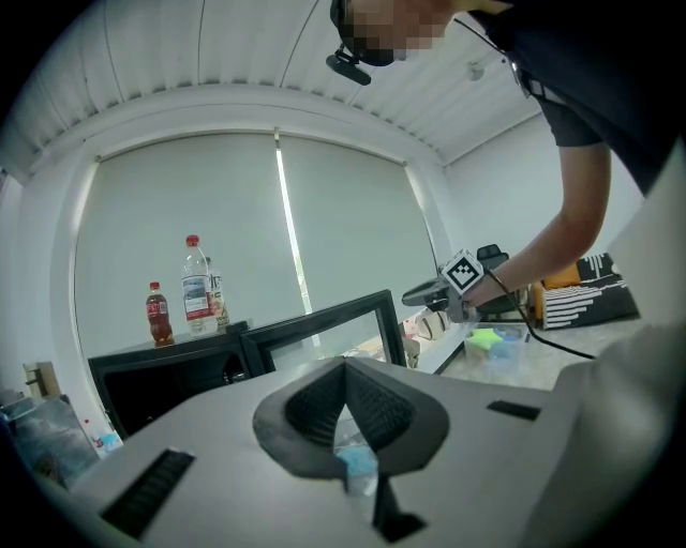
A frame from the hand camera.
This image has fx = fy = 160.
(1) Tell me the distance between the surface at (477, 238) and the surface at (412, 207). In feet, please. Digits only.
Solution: 4.3
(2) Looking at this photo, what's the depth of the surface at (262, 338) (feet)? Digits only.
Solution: 0.8
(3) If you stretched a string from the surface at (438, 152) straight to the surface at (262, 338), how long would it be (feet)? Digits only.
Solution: 11.3
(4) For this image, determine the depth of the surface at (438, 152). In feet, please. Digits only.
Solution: 6.9
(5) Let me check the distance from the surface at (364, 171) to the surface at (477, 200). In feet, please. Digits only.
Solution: 6.4
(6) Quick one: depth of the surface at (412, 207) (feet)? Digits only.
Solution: 6.0
